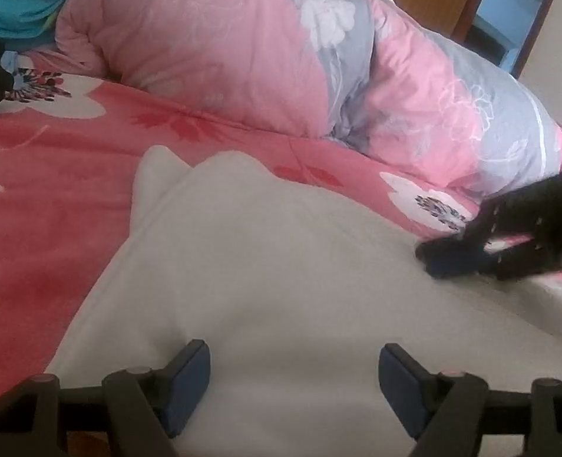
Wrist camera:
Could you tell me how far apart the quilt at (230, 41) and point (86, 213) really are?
Around 35.8 centimeters.

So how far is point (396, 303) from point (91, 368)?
Around 17.5 centimeters.

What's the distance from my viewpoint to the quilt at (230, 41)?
Around 49.8 centimeters.

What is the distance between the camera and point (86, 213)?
Around 21.8 centimeters.

